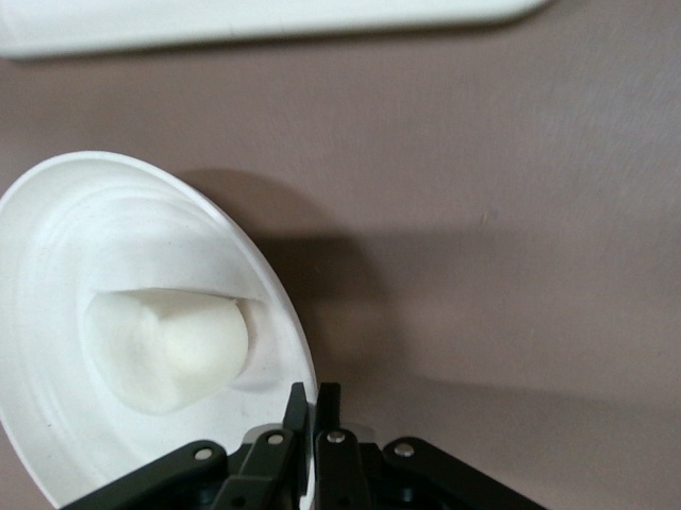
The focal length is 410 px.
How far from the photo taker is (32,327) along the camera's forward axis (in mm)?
213

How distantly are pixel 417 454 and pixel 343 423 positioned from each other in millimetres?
77

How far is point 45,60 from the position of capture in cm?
21.2

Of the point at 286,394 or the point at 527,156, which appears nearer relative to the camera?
the point at 527,156

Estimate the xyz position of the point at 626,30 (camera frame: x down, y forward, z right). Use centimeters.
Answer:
(-7.0, 12.6, 8.7)

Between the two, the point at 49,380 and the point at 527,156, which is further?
the point at 49,380

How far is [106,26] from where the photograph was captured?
19.1 cm

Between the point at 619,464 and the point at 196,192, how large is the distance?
184 mm

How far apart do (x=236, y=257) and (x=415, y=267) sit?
7.5cm

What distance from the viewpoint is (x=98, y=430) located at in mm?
221

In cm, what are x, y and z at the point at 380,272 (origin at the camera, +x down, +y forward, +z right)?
(0.6, 16.6, 1.5)

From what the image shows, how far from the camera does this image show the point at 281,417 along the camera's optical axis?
18.0 cm

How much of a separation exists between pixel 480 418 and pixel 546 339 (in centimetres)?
4.0

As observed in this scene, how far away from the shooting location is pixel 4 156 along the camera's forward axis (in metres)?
0.233

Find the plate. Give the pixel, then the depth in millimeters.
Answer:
[64, 255], 203 millimeters

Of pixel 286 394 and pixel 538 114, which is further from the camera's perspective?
pixel 286 394

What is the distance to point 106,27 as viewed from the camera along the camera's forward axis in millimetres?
191

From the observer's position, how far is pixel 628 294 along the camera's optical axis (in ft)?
0.450
